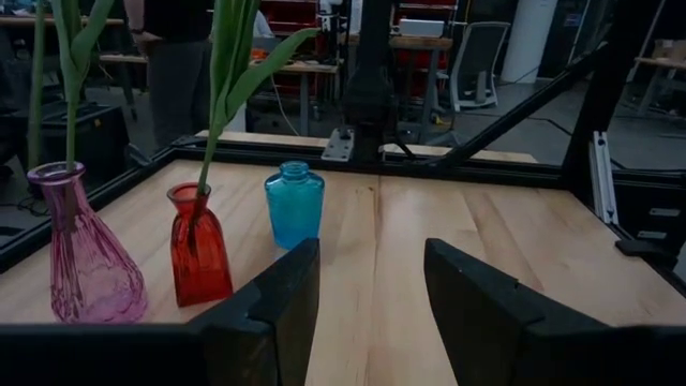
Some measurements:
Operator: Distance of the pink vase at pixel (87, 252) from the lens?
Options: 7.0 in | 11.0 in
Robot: 11.0 in
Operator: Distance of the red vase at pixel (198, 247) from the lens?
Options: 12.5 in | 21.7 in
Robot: 12.5 in
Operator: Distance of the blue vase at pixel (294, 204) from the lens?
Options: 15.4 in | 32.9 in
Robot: 15.4 in
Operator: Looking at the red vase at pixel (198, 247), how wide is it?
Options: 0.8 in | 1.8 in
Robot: 1.8 in
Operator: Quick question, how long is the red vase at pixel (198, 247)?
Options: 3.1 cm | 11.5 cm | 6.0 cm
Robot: 11.5 cm
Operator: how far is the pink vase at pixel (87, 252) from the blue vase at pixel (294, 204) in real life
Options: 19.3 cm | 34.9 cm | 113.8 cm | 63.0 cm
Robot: 19.3 cm
